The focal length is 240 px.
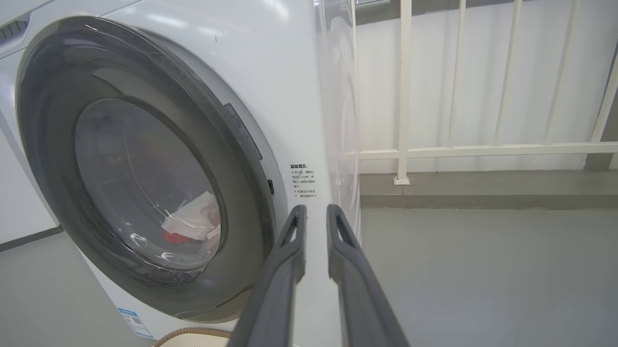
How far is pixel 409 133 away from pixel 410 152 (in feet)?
0.34

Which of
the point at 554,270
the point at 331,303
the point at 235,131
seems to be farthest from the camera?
the point at 554,270

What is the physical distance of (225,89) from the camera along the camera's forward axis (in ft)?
0.88

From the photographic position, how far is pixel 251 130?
0.28m

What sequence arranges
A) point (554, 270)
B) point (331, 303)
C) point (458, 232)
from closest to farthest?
point (331, 303), point (554, 270), point (458, 232)

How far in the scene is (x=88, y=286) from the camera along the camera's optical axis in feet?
2.99

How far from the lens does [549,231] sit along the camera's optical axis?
84.6cm

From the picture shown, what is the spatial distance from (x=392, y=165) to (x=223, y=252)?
1143 millimetres

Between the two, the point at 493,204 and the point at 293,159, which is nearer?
the point at 293,159

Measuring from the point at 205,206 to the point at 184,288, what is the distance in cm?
15.9

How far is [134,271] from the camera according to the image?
0.45m

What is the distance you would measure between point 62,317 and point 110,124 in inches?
33.28

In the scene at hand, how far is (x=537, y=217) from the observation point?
93.9 centimetres

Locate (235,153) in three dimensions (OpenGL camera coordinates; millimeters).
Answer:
(-76, 41, -248)

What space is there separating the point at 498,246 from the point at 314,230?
2.758ft

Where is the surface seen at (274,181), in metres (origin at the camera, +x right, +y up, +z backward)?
(-0.043, 0.014, -0.303)

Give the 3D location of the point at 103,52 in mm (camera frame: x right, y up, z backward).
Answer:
(-220, 151, -244)

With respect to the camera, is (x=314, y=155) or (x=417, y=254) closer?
(x=314, y=155)

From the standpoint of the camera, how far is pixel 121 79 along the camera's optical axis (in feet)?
0.87

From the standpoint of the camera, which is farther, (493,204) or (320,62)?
(493,204)

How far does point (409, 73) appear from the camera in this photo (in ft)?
3.38

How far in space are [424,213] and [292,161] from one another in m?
0.98

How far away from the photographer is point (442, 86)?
3.571 feet
